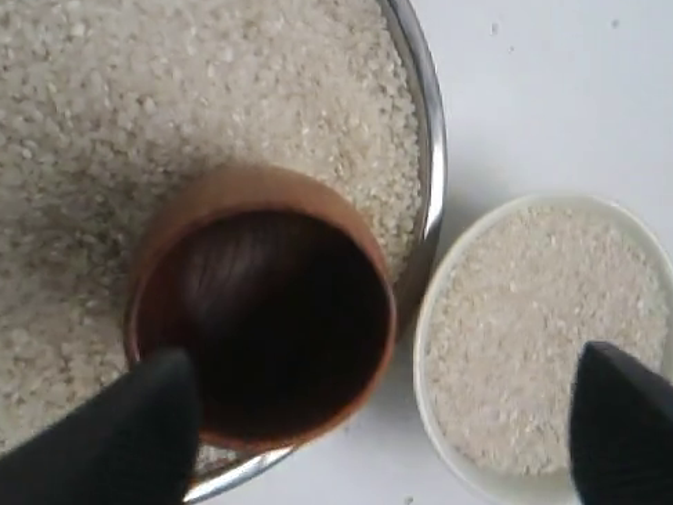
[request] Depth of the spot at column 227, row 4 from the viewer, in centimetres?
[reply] I'd estimate 22.2 centimetres.
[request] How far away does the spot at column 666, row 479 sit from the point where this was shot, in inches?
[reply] Somewhere near 3.6 inches.
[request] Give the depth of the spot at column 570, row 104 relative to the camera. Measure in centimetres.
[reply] Its depth is about 31.5 centimetres.
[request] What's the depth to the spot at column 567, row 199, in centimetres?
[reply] The spot at column 567, row 199 sits about 25.5 centimetres away.
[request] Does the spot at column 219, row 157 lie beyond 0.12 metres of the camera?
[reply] yes
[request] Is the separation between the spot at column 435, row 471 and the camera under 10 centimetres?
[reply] no
